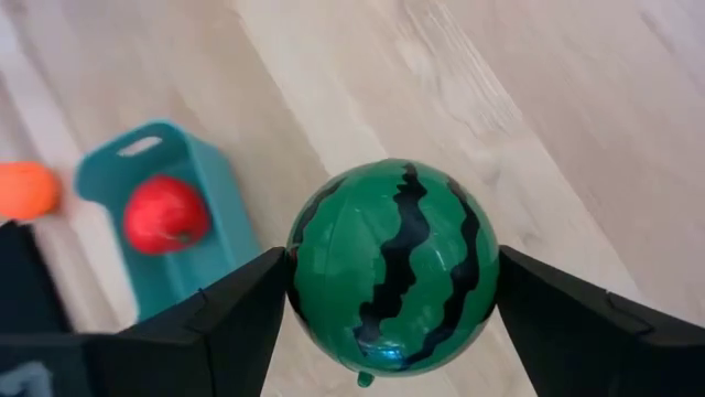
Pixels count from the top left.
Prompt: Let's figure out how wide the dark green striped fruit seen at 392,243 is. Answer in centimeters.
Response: 5.2

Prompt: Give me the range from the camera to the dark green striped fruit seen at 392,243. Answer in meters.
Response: 0.078

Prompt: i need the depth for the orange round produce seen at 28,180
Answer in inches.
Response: 12.0

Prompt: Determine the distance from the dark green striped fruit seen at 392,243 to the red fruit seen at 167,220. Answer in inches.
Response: 8.7

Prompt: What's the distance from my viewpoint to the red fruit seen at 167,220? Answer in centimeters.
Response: 25.0

